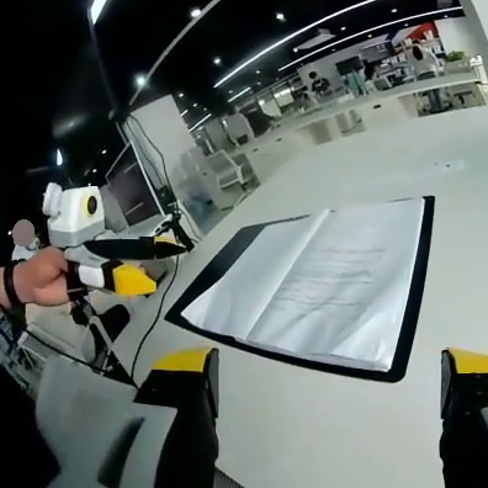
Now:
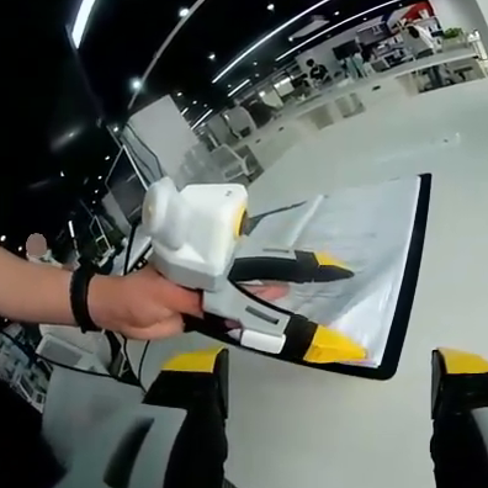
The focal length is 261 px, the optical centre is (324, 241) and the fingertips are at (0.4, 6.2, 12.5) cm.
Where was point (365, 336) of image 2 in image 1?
[374, 342]
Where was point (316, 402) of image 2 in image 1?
[324, 403]
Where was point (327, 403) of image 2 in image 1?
[331, 404]
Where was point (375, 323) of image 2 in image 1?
[384, 330]
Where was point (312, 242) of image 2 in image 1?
[320, 253]
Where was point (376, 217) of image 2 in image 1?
[383, 234]
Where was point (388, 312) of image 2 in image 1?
[397, 320]
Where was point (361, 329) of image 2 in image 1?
[371, 335]
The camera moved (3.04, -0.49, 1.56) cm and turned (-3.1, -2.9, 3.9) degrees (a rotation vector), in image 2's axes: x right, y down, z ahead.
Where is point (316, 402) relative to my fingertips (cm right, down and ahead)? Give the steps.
Match in image 1: (324, 403)
Lens distortion: too large to triangulate
Estimated depth ≈ 19.6 cm
Right of the camera ≈ -0.7 cm
Down from the camera ≈ 14.1 cm
Offset = (right, down, depth) − fingertips = (-0.7, 14.1, 19.6) − (0.4, 6.2, 12.5) = (-1.1, 7.9, 7.1) cm
Would closing now pinch that exact spot? no
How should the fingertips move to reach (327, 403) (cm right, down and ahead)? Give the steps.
Match in image 1: (331, 404)
Lens distortion: too large to triangulate
Estimated depth ≈ 19.0 cm
Right of the camera ≈ 0.3 cm
Down from the camera ≈ 13.8 cm
Offset = (right, down, depth) − fingertips = (0.3, 13.8, 19.0) − (0.4, 6.2, 12.5) = (-0.1, 7.6, 6.5) cm
Would closing now pinch that exact spot? no
